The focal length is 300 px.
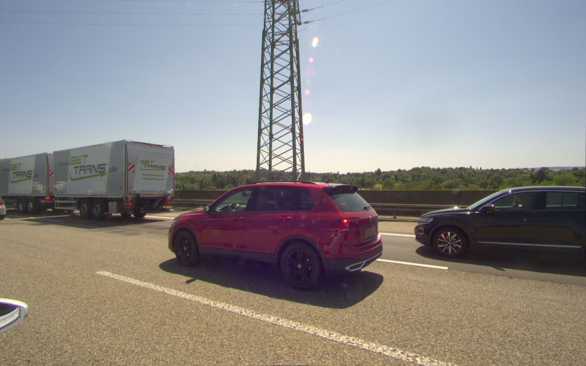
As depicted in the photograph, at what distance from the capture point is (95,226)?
1237 centimetres

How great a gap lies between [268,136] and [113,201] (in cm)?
3312

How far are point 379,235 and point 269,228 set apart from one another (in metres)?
1.85

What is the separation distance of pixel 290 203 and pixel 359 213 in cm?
115

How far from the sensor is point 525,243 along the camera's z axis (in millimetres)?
5804

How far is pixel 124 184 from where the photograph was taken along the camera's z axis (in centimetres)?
1330

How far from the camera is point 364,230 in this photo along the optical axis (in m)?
4.45

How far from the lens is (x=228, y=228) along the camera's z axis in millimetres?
5274

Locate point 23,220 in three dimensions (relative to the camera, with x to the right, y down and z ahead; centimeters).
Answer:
(-1330, 150, 1479)

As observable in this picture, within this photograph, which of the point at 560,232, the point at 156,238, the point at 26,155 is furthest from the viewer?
the point at 26,155

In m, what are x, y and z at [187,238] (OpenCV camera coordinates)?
(-2.11, 0.96, 5.99)

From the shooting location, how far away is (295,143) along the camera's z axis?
45719mm

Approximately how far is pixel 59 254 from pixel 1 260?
969 mm

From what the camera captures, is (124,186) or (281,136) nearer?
(124,186)

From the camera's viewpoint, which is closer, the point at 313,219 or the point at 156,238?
the point at 313,219

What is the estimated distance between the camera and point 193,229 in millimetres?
5821

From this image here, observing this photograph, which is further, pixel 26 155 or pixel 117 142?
pixel 26 155

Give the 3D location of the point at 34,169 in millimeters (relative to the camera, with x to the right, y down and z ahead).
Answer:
(-16266, -1149, 18854)

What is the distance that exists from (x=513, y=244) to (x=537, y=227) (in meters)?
0.52

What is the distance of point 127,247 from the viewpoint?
25.8 ft

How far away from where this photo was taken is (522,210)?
5985mm

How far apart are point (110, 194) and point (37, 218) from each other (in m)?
5.12

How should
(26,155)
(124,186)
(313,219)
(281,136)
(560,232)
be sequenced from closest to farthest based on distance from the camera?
1. (313,219)
2. (560,232)
3. (124,186)
4. (26,155)
5. (281,136)
